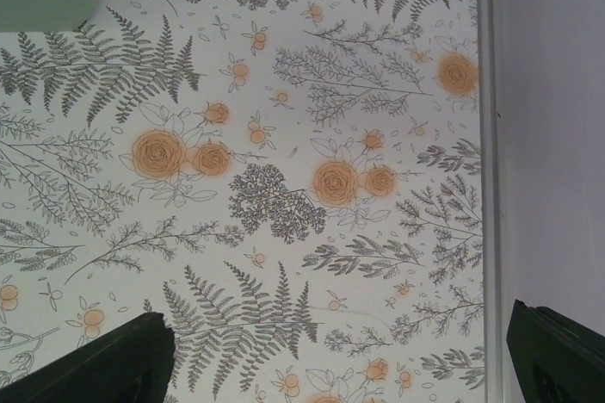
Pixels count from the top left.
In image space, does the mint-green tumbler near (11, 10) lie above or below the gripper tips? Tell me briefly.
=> The mint-green tumbler near (11, 10) appears above the gripper tips in the image.
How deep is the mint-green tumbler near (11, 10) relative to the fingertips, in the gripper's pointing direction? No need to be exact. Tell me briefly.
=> To be level with the mint-green tumbler near (11, 10), the gripper must still advance 0.24 m.
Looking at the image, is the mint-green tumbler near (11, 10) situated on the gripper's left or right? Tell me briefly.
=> With respect to the fingers, the mint-green tumbler near (11, 10) is located on the left.
